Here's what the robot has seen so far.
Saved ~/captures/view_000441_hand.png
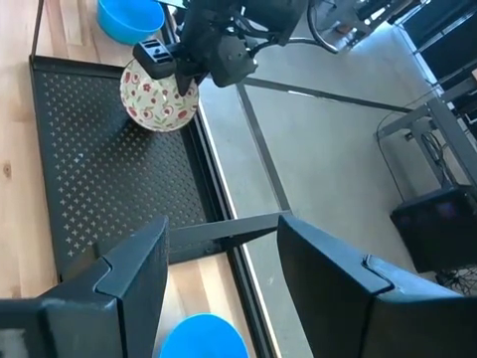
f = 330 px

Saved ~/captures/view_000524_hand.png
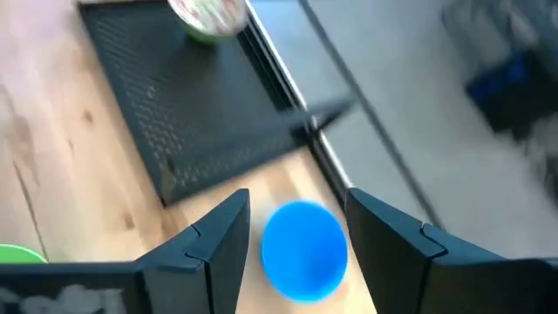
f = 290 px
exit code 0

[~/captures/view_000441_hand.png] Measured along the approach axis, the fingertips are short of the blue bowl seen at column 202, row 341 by 0.20 metres.
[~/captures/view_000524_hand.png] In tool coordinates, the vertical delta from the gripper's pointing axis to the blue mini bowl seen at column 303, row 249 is 0.20 metres down.
